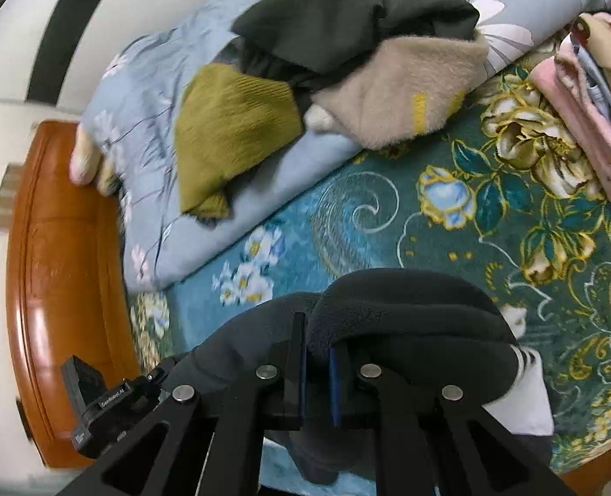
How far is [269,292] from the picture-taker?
43.5cm

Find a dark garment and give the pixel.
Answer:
(357,19)

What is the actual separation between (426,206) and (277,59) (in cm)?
26.8

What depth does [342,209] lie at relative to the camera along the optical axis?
0.36m

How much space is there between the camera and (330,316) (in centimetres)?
10.3

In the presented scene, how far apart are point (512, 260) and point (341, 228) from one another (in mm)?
227

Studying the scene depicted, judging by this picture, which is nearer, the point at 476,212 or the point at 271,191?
the point at 476,212

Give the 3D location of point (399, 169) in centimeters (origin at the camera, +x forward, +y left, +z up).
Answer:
(30.9, -11.7, 9.9)

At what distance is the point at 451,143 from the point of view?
0.868 feet

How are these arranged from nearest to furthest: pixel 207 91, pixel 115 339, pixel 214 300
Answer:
pixel 207 91 → pixel 214 300 → pixel 115 339

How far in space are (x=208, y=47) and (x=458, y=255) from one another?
759 millimetres

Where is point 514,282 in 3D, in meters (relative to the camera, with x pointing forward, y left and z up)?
(0.219, -0.225, -0.038)

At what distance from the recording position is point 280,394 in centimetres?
7.1

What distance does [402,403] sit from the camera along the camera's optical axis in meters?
0.06

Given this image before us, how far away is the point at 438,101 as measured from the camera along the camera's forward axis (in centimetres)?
23.2

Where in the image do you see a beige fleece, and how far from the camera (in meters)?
(408,92), 0.236 meters

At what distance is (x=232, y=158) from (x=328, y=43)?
0.655 feet

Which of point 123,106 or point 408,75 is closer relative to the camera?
point 408,75

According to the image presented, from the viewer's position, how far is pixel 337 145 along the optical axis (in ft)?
1.10
